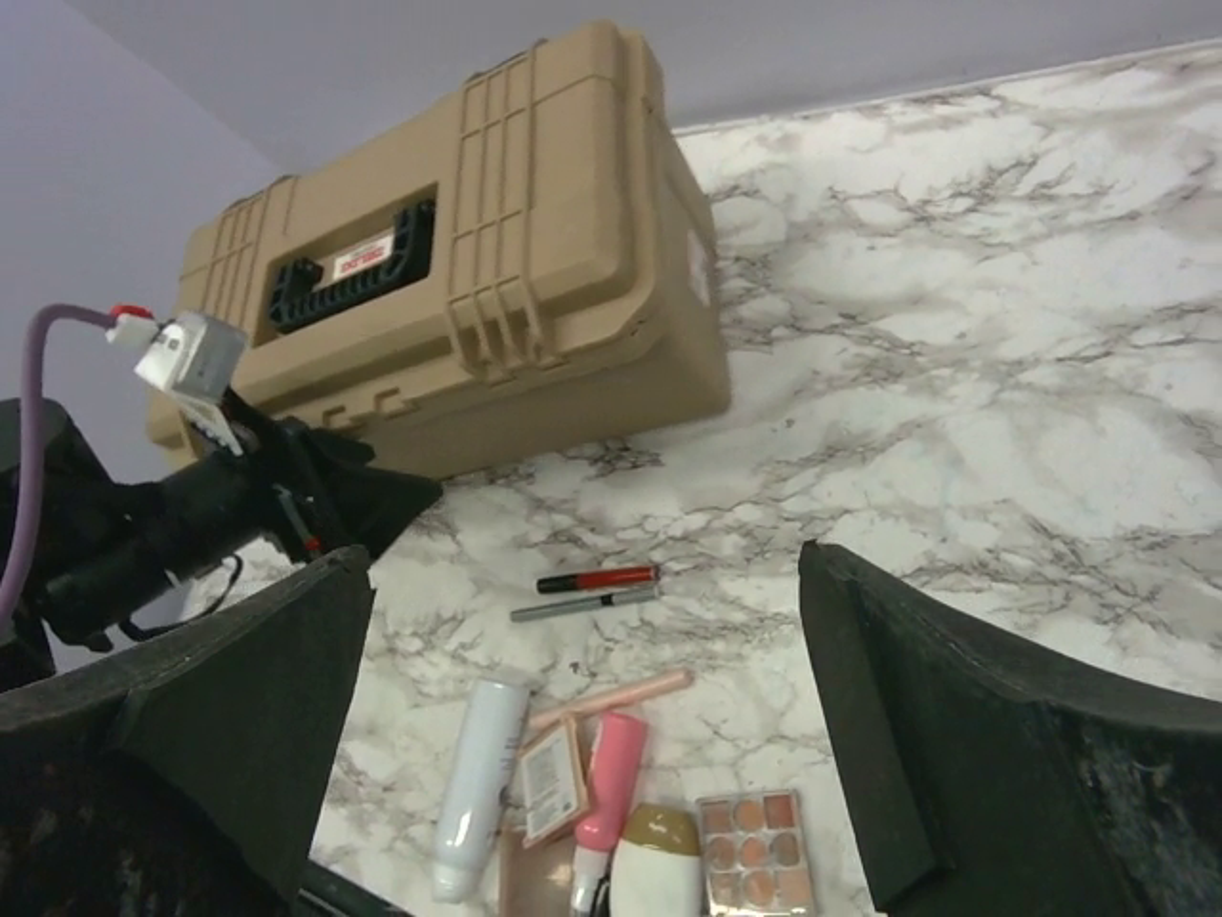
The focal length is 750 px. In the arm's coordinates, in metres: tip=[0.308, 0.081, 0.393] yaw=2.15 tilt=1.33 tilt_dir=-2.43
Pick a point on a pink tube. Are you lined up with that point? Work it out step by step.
Pink tube: at (621, 734)
Where the gripper would land if it went straight down: (896, 722)
Gap right in the image ~ -0.176 m
Gap up in the image ~ 0.000 m
Image right, in the arm's axes = (cos(yaw), sin(yaw)) = (cos(2.15), sin(2.15)) = (-0.547, 0.837)
Image up, in the arm's axes = (-sin(yaw), cos(yaw)) = (-0.837, -0.547)
Move = gap right * image right + gap up * image up = -0.176 * (-0.547, 0.837) + 0.000 * (-0.837, -0.547) = (0.096, -0.147) m
New position = tip + move = (0.308, 0.081) + (0.096, -0.147) = (0.404, -0.066) m
Distance to move = sqrt(0.096**2 + (-0.147)**2) = 0.176 m
Lined up (within 0.02 m)? 0.176 >= 0.02, so no
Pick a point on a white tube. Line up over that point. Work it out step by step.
White tube: at (485, 753)
Where the gripper would land if it went straight down: (896, 722)
Gap right in the image ~ -0.284 m
Gap up in the image ~ -0.009 m
Image right, in the arm's axes = (cos(yaw), sin(yaw)) = (cos(2.15), sin(2.15)) = (-0.547, 0.837)
Image up, in the arm's axes = (-sin(yaw), cos(yaw)) = (-0.837, -0.547)
Move = gap right * image right + gap up * image up = -0.284 * (-0.547, 0.837) + (-0.009) * (-0.837, -0.547) = (0.163, -0.233) m
New position = tip + move = (0.308, 0.081) + (0.163, -0.233) = (0.471, -0.152) m
Distance to move = sqrt(0.163**2 + (-0.233)**2) = 0.284 m
Lined up before the move (within 0.02 m)? 0.284 >= 0.02, so no
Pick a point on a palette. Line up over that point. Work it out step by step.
Palette: at (757, 868)
Where the gripper would land if it went straight down: (896, 722)
Gap right in the image ~ -0.096 m
Gap up in the image ~ -0.081 m
Image right, in the arm's axes = (cos(yaw), sin(yaw)) = (cos(2.15), sin(2.15)) = (-0.547, 0.837)
Image up, in the arm's axes = (-sin(yaw), cos(yaw)) = (-0.837, -0.547)
Move = gap right * image right + gap up * image up = -0.096 * (-0.547, 0.837) + (-0.081) * (-0.837, -0.547) = (0.120, -0.036) m
New position = tip + move = (0.308, 0.081) + (0.120, -0.036) = (0.428, 0.045) m
Distance to move = sqrt(0.120**2 + (-0.036)**2) = 0.125 m
Lined up before the move (within 0.02 m)? 0.125 >= 0.02, so no
